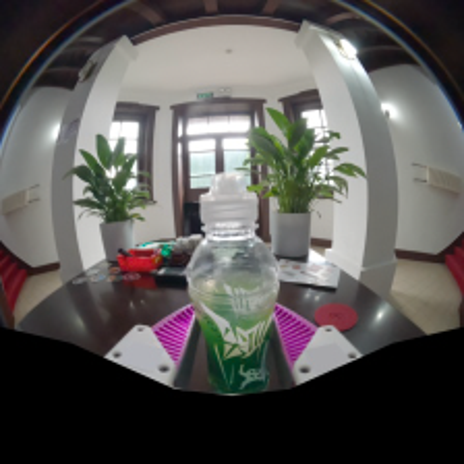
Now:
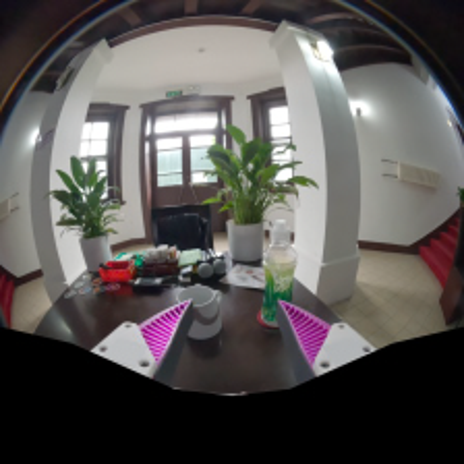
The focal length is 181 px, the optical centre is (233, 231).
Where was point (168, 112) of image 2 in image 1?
[200, 114]
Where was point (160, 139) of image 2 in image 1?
[193, 141]
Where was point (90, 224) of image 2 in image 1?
[112, 207]
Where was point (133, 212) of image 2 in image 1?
[164, 212]
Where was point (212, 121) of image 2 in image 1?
[245, 124]
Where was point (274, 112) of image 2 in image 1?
[307, 116]
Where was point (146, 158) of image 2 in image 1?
[178, 159]
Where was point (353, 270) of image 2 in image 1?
[389, 276]
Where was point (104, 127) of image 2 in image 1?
[134, 127]
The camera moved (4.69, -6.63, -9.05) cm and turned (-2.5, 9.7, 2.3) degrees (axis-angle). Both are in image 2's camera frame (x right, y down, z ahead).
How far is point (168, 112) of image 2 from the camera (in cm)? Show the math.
In image 1: (200, 114)
Lens distortion: too large to triangulate
Estimated depth: about 321.4 cm
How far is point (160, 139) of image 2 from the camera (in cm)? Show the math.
In image 1: (193, 141)
Lens distortion: too large to triangulate
Estimated depth: about 335.2 cm
